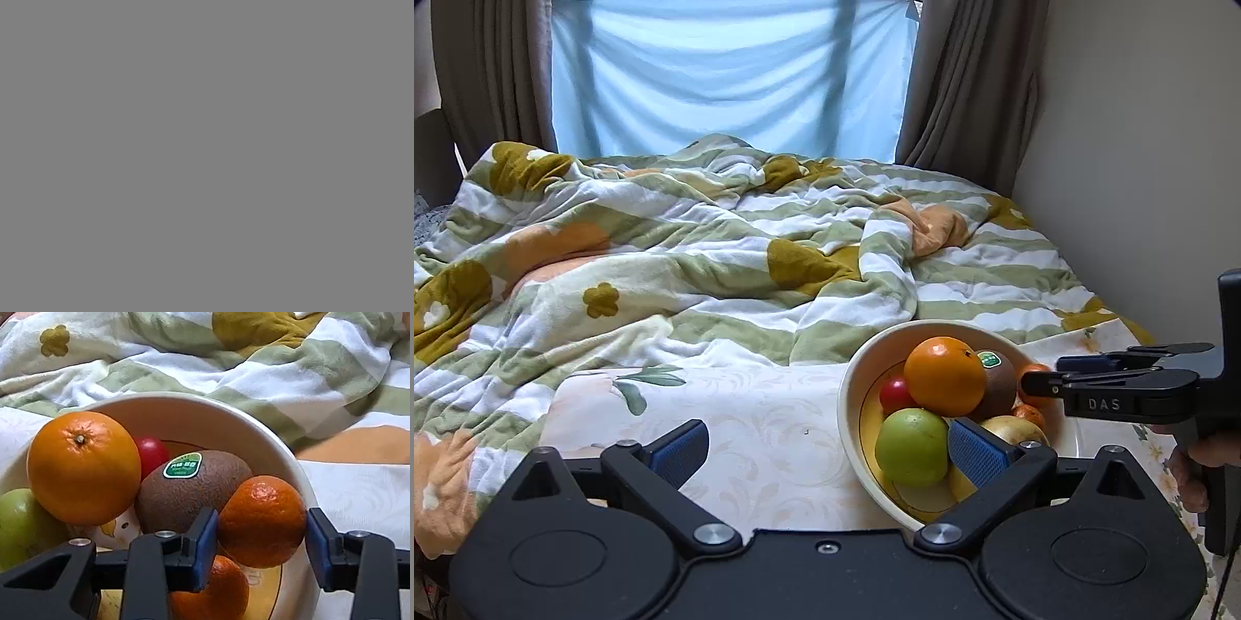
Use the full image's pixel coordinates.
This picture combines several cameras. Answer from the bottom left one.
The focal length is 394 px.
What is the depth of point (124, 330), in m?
0.612
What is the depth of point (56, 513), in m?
0.161
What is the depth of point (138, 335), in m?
0.614
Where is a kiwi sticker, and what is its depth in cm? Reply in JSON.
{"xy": [183, 466], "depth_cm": 18.2}
